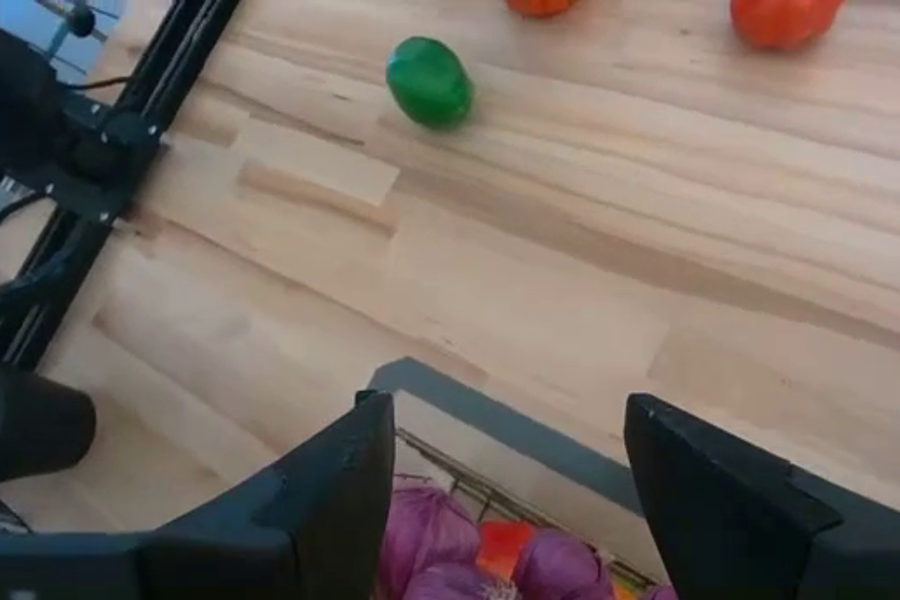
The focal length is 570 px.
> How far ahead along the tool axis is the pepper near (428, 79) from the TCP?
405 mm
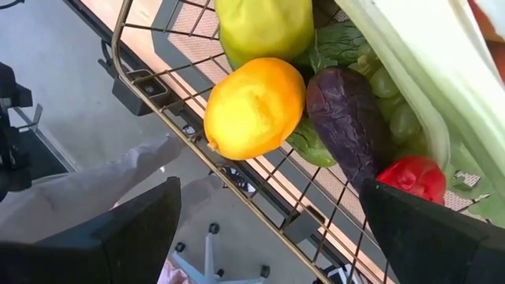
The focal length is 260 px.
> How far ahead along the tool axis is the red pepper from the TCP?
18 mm
